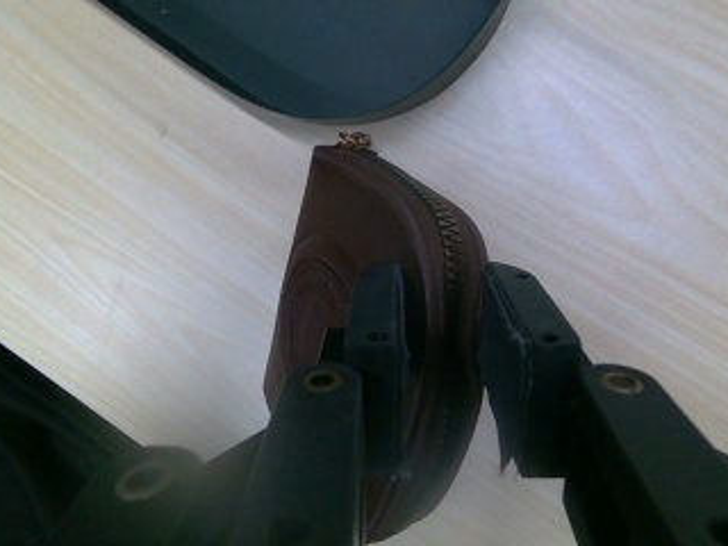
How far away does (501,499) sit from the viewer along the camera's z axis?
23.8cm

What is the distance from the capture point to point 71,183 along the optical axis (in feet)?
0.831

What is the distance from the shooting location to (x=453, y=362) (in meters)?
0.107

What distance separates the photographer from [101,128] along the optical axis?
0.245m

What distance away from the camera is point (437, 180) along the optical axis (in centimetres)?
21.6

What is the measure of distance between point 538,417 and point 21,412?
13.66 inches

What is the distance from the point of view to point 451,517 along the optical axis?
24.5 cm

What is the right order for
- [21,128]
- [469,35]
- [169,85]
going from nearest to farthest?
[469,35] < [169,85] < [21,128]

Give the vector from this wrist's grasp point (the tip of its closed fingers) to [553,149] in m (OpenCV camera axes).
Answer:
(0.064, -0.059, 0.092)

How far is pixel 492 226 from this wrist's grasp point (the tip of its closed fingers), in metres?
0.114

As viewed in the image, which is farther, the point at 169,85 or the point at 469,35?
the point at 169,85

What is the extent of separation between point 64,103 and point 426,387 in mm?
236

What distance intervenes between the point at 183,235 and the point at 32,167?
0.279 feet

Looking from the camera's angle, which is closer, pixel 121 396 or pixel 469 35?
pixel 469 35

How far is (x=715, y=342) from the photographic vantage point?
0.204m

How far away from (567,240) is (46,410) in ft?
1.046

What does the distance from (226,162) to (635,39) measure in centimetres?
18.3

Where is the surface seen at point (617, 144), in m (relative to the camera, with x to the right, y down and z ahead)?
(0.105, -0.053, 0.197)

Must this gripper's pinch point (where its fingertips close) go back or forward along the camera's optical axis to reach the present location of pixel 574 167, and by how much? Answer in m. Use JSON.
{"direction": "forward", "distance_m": 0.091}

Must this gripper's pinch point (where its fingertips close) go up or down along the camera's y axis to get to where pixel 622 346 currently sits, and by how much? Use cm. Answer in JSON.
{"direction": "down", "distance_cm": 2.7}

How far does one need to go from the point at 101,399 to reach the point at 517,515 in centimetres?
22.4

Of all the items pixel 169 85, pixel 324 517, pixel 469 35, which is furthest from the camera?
pixel 169 85

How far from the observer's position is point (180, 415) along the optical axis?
0.868 feet

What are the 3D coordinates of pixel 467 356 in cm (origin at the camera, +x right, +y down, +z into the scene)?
(2.3, 1.9, 10.9)

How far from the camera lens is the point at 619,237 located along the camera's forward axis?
8.03 inches

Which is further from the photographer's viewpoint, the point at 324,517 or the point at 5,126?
the point at 5,126

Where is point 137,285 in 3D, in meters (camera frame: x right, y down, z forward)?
(-0.113, 0.006, 0.256)
